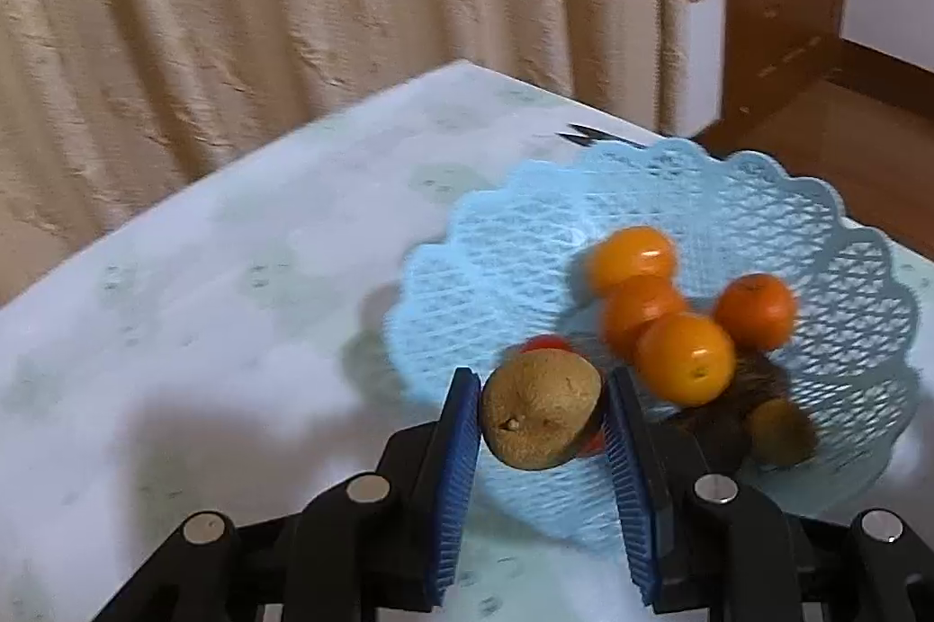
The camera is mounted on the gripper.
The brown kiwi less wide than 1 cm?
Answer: no
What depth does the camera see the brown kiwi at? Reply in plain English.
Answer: Close to 10.7 cm.
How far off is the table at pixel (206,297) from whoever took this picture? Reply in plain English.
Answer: Estimated at 30.9 cm.
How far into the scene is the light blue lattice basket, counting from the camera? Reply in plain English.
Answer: Close to 23.0 cm.
